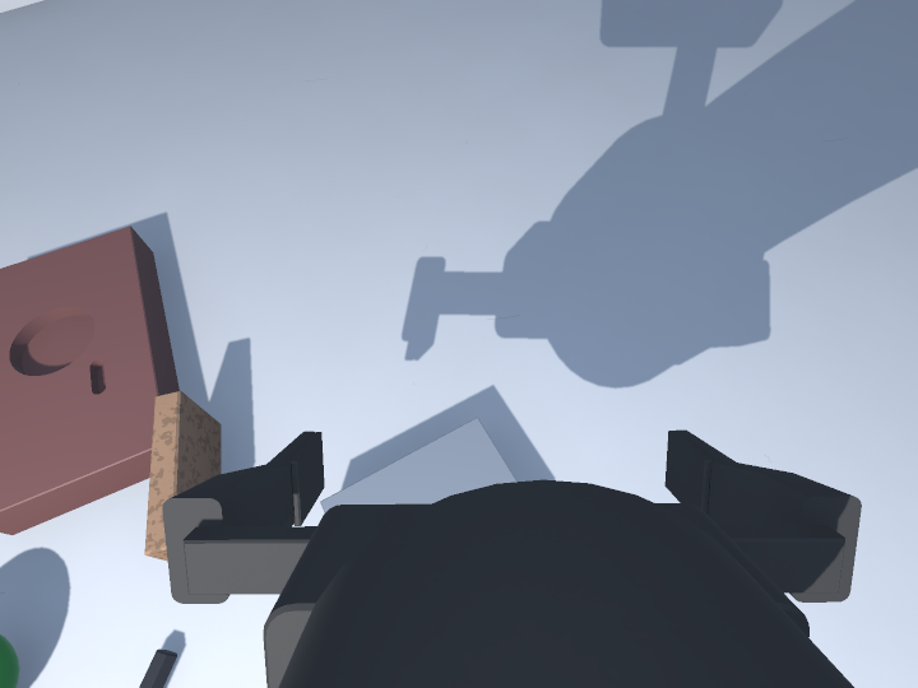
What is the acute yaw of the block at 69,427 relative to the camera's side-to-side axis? 65 deg
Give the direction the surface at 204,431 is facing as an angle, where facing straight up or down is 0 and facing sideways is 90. 90 deg
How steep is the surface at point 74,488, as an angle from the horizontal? 89 deg
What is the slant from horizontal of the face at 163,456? 0 deg
